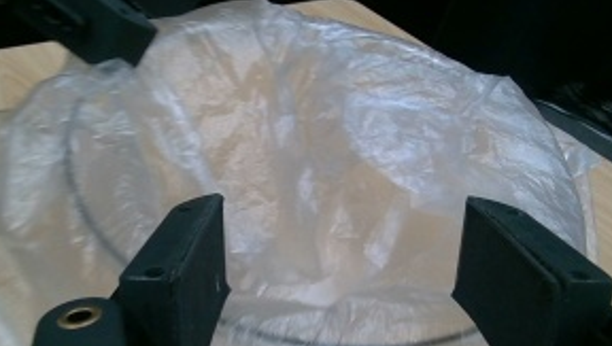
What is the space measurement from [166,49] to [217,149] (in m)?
0.05

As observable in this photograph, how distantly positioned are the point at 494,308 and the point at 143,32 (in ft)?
0.45

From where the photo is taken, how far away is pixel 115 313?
64 millimetres

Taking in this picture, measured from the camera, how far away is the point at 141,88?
0.626 ft

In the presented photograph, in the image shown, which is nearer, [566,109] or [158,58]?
[158,58]

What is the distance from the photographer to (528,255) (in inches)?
3.01

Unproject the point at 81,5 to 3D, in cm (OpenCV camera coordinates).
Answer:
(-7.2, -5.4, 15.1)

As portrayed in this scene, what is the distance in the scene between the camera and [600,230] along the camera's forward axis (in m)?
0.39

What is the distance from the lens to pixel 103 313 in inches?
2.52

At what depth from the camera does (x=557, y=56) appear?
5.645 feet

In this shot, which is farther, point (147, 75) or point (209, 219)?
point (147, 75)

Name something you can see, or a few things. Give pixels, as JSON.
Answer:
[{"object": "bag", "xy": [332, 136]}]

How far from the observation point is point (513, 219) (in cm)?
9.1

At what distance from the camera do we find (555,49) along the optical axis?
1.67 metres

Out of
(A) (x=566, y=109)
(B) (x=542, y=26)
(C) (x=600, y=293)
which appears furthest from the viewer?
(A) (x=566, y=109)

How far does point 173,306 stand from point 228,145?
0.14 metres

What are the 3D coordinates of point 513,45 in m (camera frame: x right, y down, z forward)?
(0.657, -0.403, 1.488)

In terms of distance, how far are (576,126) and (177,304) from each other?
2130 millimetres
